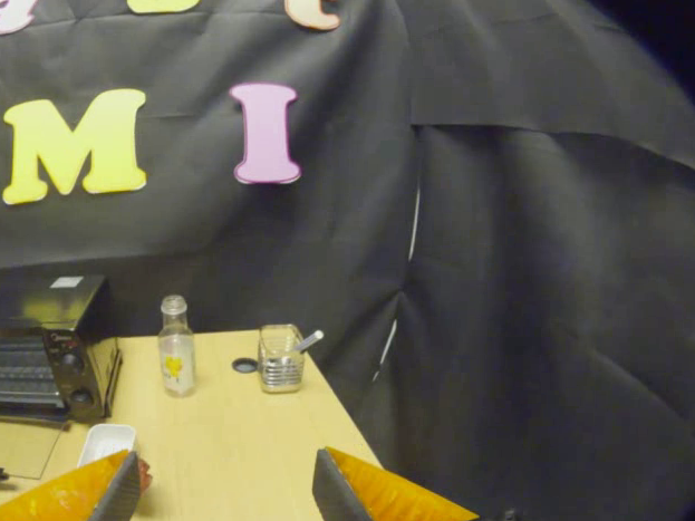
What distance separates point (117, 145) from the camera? 66.6 cm.
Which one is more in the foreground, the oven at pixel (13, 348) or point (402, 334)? The oven at pixel (13, 348).
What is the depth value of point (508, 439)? 64.7 cm.
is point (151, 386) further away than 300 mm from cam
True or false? True.
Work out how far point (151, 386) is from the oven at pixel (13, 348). 29.4 cm.
